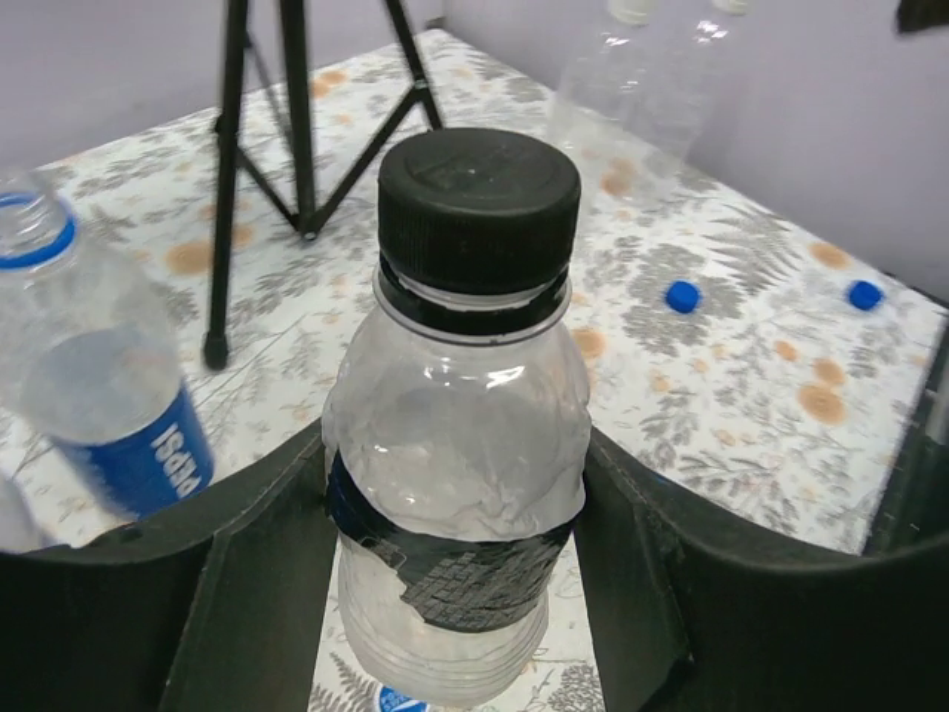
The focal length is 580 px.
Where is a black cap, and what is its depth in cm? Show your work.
Position in the image: (479, 203)
Edge pixels: (378, 204), (576, 218)
Span in pixels = sqrt((576 - 378)**2 + (218 - 204)**2) = 198 px
Physical span ~ 2.8 cm
Distance from the camera = focal length * physical span / span in pixels = 580 * 2.8 / 198 = 8.2 cm
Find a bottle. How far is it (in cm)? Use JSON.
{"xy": [455, 419], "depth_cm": 9.5}
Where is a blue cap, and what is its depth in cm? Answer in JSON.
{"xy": [684, 295], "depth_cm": 51.7}
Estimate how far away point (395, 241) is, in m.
0.081
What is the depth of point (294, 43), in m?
0.365
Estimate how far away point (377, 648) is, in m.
0.125
